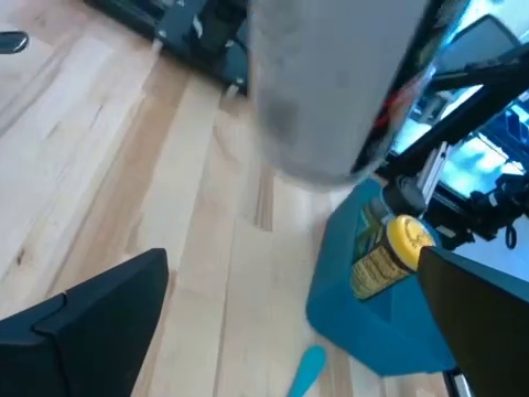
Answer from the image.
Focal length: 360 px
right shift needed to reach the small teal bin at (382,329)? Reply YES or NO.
YES.
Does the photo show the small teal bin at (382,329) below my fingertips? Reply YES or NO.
YES.
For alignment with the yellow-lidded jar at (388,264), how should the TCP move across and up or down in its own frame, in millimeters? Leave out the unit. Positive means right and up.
[90, -93]
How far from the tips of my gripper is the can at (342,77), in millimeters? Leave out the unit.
55
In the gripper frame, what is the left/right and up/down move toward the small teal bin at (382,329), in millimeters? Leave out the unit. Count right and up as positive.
[85, -142]
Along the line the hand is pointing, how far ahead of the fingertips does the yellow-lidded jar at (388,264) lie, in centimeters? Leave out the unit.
16.3
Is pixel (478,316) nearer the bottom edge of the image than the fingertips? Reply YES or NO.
YES.
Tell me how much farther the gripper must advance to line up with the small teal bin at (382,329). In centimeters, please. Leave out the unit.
14.2
